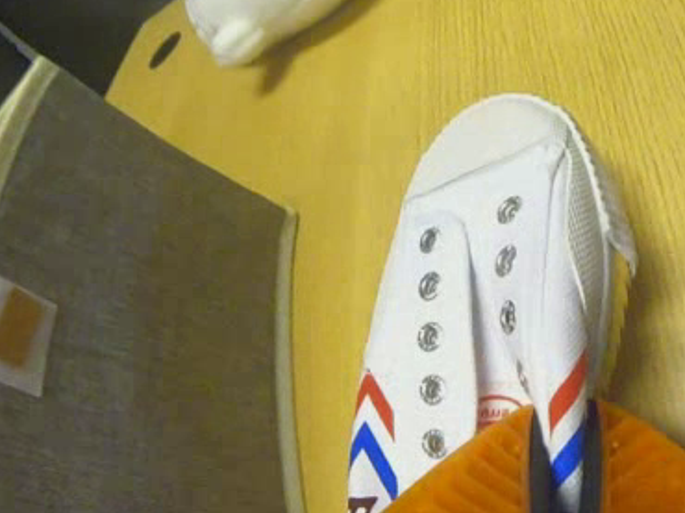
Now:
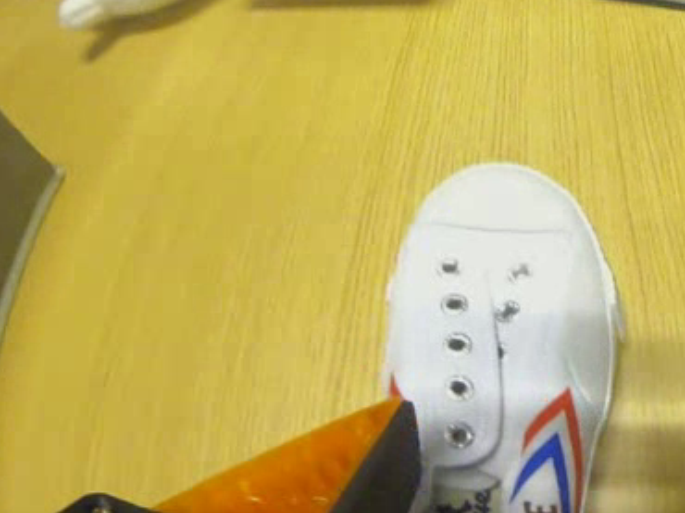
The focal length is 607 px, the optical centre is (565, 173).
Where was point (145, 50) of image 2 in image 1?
[333, 58]
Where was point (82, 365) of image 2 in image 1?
hidden
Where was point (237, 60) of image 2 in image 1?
[460, 24]
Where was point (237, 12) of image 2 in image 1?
out of view
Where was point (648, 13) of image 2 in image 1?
out of view
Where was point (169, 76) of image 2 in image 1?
[382, 65]
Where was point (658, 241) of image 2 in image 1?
out of view
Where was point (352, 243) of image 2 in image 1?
out of view
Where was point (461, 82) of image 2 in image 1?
out of view
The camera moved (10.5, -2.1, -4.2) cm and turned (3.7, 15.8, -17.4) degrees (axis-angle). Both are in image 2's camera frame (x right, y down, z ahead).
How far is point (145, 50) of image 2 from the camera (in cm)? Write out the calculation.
Same point in image 1: (333, 58)
Lens distortion: too large to triangulate
Depth ≈ 40.6 cm
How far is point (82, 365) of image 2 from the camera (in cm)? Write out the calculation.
Same point in image 1: hidden, so can't triangulate
Depth ≈ 23.2 cm
